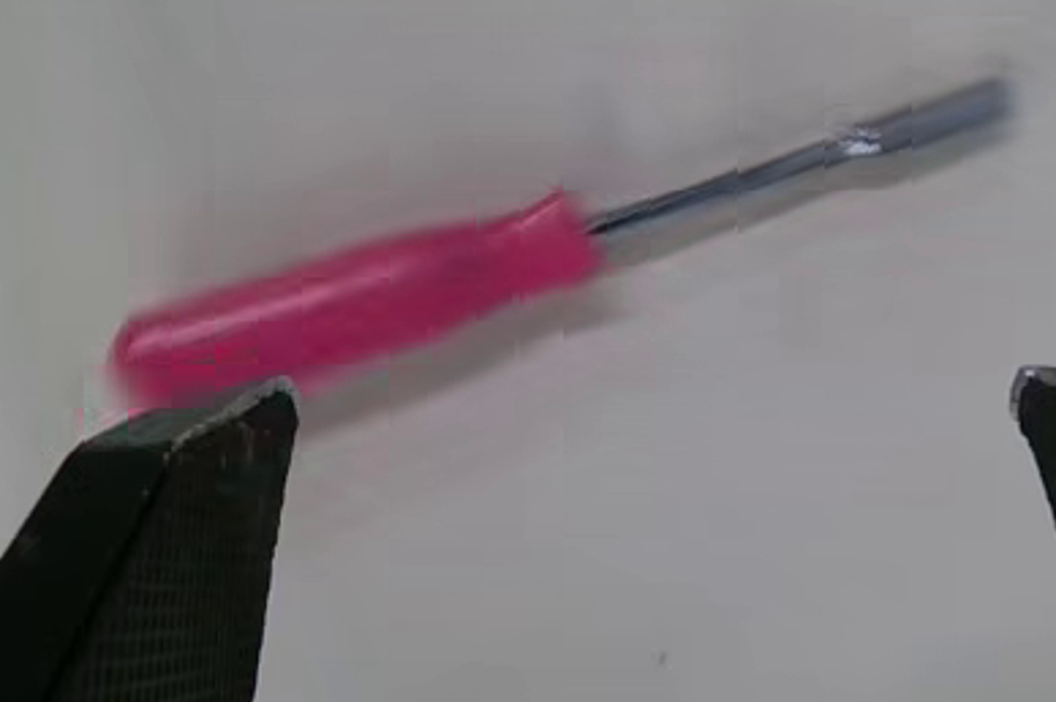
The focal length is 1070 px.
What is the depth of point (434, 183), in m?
0.186
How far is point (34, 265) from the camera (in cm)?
17.8
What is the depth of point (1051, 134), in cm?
19.9
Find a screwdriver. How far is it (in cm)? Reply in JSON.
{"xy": [513, 265], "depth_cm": 18.5}
